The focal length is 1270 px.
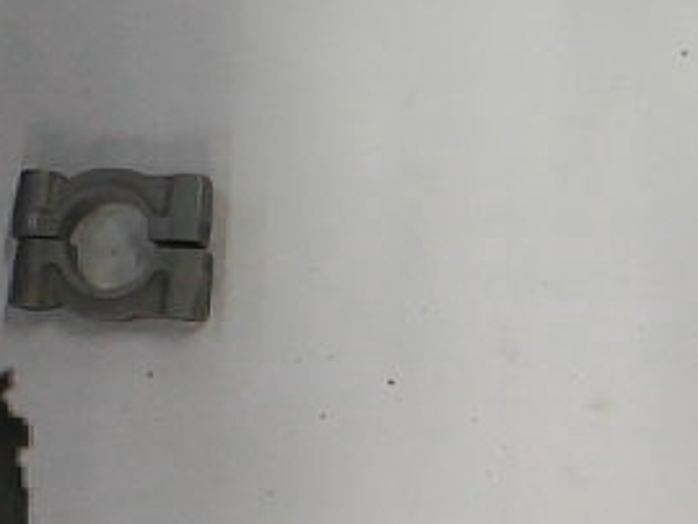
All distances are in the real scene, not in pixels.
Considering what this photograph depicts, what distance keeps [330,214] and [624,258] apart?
80 mm

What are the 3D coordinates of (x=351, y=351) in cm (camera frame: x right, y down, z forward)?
(0.1, 2.4, 34.3)

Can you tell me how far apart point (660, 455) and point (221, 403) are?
0.115m

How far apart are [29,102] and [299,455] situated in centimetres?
12.6

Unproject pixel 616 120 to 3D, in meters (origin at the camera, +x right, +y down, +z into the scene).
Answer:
(0.074, -0.039, 0.345)

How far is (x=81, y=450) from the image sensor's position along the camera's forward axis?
1.138ft

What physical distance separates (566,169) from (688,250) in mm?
39

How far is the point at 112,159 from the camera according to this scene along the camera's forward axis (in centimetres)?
36.0

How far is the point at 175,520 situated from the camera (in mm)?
341

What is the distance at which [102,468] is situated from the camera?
34.6cm

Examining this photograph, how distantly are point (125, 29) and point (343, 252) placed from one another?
0.092 m

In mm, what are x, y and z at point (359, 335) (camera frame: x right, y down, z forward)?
(3, 20, 344)

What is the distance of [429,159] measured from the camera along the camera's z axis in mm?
349

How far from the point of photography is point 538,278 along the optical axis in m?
0.340

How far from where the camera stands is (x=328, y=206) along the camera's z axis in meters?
0.350

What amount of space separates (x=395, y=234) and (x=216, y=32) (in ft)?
0.259

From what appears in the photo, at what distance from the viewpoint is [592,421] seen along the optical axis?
0.333 metres

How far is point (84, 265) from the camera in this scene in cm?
35.2
